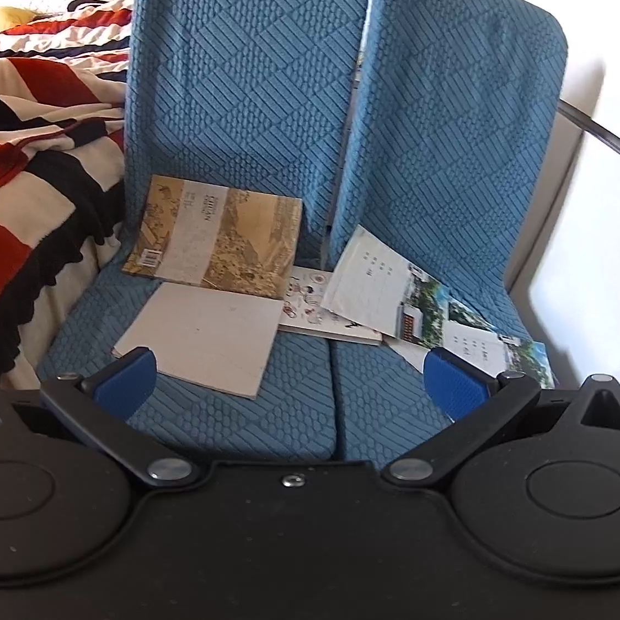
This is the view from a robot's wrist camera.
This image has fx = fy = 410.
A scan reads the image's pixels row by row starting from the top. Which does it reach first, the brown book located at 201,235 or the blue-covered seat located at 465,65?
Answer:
The blue-covered seat.
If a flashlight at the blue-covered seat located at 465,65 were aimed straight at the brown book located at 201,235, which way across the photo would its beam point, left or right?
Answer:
Left.
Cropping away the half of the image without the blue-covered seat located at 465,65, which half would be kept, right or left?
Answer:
Right.
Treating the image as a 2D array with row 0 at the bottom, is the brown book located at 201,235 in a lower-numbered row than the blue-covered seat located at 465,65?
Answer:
Yes.
